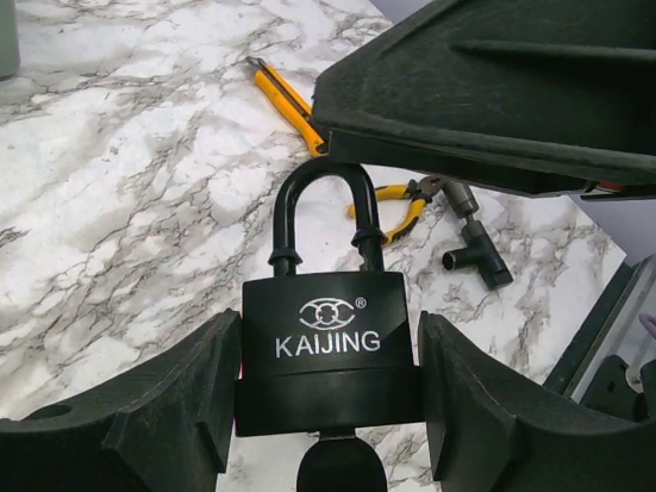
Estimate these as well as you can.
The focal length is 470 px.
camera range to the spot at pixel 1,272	33.8 centimetres.
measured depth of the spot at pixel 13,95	41.7 centimetres.
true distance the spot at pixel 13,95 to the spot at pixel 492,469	48.4 centimetres.
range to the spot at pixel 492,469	6.8 centimetres.
